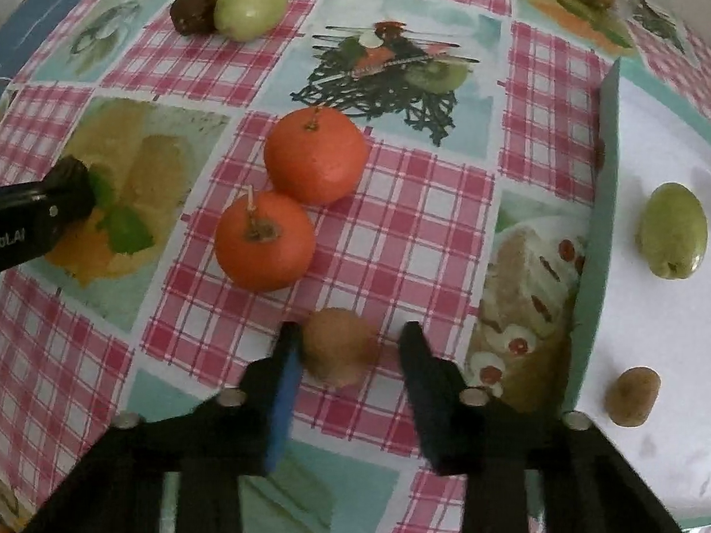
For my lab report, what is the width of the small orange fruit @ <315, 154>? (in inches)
1.5 in
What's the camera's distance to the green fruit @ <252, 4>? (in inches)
6.1 in
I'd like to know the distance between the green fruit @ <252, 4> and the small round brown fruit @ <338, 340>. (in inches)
6.9 in
